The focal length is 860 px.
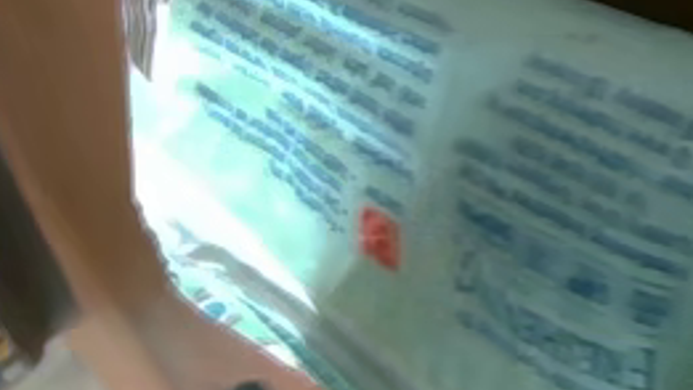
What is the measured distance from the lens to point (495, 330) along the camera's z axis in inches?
2.86

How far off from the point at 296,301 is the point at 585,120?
45 millimetres

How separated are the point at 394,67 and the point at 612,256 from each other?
0.03 m

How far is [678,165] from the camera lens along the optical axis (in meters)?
0.06

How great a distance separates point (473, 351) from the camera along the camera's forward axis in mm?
75

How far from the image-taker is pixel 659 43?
6.6cm

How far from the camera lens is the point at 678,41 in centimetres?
6.6

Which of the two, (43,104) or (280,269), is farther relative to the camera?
(43,104)

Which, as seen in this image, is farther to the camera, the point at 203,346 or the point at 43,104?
the point at 43,104

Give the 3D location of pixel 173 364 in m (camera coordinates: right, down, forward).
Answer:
(-0.077, 0.078, 0.429)

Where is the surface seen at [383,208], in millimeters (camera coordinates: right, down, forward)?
(4, 1, 82)

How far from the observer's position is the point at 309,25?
8.7cm

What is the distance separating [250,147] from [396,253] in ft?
0.08

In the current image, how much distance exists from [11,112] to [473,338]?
424 millimetres

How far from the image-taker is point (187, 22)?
0.10m

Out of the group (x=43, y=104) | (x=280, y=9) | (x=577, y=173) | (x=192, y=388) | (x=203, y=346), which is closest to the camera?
(x=577, y=173)

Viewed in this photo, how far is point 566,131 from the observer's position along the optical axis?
65 mm

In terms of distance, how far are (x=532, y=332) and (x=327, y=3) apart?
3.8 centimetres

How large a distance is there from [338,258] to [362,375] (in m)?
0.01

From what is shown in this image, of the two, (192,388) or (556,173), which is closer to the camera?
(556,173)

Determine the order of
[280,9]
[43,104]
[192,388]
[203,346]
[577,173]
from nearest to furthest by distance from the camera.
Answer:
[577,173]
[280,9]
[203,346]
[43,104]
[192,388]

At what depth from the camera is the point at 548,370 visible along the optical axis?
0.226ft

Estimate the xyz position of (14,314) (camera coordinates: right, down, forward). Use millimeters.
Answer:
(-211, 76, 619)
